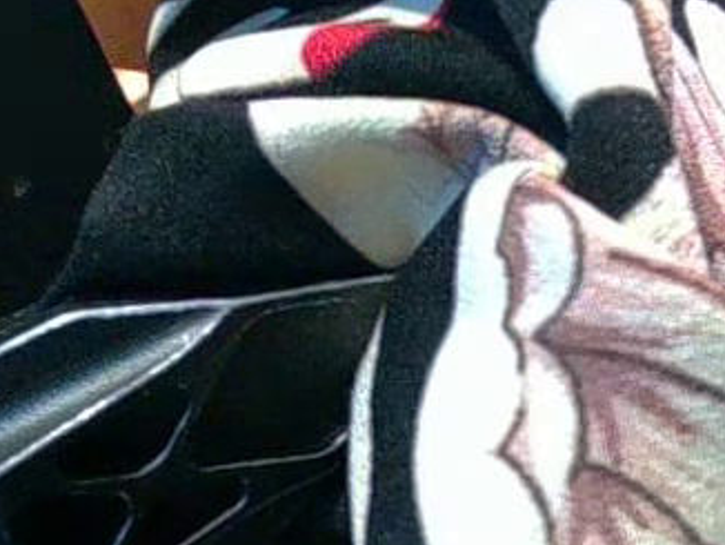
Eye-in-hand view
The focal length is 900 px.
Input: What's the length of the vector from the surface at (x=648, y=50) to the surface at (x=606, y=92)?
Output: About 6 mm.
Input: Tell me the distance between the surface at (x=646, y=141) and the surface at (x=694, y=370).
Output: Just about 20 mm.
Input: Could you estimate how far the surface at (x=672, y=159) is from the camera?
Output: It's about 69 mm away.
Input: How far is the surface at (x=677, y=343) located from the surface at (x=543, y=319)?
Output: The distance is about 9 mm.
